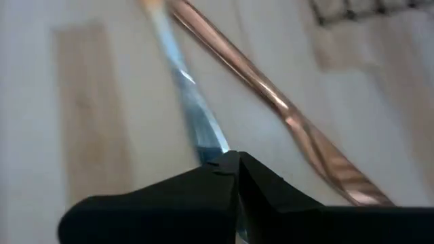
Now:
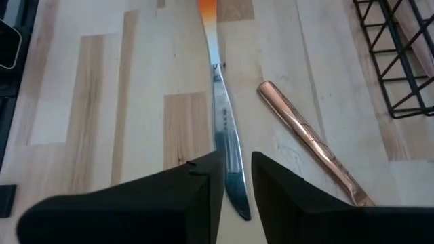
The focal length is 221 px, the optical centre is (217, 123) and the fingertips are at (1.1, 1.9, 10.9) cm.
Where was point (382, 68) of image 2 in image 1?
out of view
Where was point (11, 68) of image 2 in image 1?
out of view
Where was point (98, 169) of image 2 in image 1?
out of view
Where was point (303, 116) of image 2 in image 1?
[224, 35]
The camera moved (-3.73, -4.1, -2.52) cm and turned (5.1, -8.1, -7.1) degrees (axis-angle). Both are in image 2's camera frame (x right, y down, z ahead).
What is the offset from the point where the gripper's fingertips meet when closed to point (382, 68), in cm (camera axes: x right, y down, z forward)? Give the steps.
Match in image 1: out of view, so can't triangulate
Depth ≈ 19.2 cm
Right of the camera ≈ 14.5 cm
Down from the camera ≈ -4.8 cm
Offset = (right, down, depth) − fingertips = (14.5, -4.8, 19.2) − (1.1, 1.9, 10.9) = (13.4, -6.7, 8.3) cm
Between the fingers? no
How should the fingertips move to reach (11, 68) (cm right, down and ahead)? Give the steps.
Match in image 1: out of view, so can't triangulate
Depth ≈ 20.0 cm
Right of the camera ≈ -18.9 cm
Down from the camera ≈ -5.1 cm
Offset = (right, down, depth) − fingertips = (-18.9, -5.1, 20.0) − (1.1, 1.9, 10.9) = (-20.0, -7.0, 9.1) cm
Between the fingers? no
